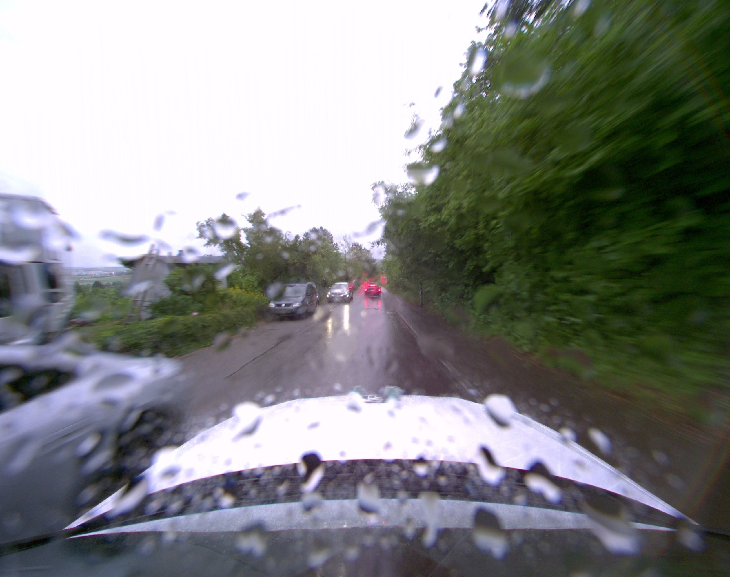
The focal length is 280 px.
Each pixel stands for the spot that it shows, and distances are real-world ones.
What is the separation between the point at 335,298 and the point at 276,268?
536 centimetres

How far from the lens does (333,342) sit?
24.5ft

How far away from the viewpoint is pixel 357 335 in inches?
337

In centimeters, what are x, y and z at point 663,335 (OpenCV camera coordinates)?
(393, 61, 361)

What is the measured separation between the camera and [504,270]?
5.69 meters

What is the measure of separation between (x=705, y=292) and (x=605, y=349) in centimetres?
140

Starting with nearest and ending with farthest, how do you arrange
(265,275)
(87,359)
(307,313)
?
(87,359)
(307,313)
(265,275)

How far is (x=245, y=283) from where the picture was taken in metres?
13.9

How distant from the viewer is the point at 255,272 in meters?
17.2

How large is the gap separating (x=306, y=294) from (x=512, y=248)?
10.2 meters

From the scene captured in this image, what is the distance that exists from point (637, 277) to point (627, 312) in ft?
1.47

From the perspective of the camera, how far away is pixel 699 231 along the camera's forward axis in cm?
291

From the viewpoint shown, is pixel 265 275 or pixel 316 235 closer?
pixel 265 275

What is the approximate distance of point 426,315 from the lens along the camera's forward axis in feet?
41.6

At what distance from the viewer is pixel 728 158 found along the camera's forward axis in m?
2.68

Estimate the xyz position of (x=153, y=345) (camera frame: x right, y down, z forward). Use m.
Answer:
(-2.01, 0.53, 2.73)

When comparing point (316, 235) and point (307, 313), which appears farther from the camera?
point (316, 235)

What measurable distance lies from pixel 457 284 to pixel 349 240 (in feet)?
165

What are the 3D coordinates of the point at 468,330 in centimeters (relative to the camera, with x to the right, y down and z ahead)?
(289, 116, 777)

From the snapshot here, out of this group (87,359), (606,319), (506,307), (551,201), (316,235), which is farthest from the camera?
(316,235)

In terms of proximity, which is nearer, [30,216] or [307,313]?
[30,216]

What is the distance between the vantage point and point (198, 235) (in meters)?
16.3

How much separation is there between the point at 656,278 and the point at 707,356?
1007mm
